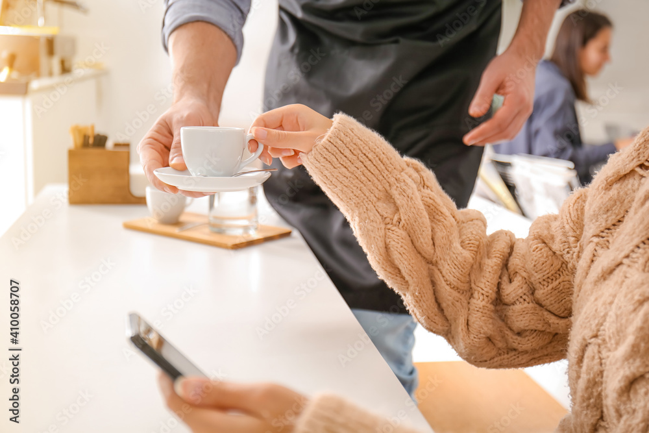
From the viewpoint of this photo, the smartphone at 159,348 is 68.9 centimetres away.
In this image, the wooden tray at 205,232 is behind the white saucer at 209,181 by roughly 37.3 centimetres.
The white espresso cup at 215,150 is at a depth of 104.5 centimetres.
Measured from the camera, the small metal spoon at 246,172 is 110.3 centimetres away.
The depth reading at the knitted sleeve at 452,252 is 101.8 centimetres.
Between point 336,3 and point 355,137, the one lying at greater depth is point 336,3.
